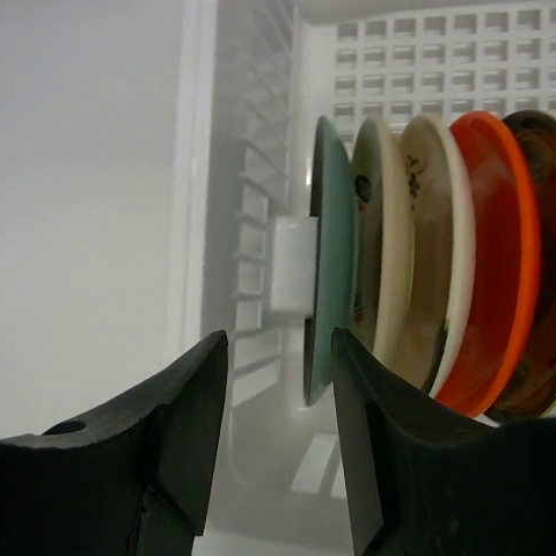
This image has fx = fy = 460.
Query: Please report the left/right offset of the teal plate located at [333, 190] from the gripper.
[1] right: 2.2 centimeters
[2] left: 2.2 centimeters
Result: 1
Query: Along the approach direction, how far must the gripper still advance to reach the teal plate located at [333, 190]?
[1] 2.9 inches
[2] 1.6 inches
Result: 1
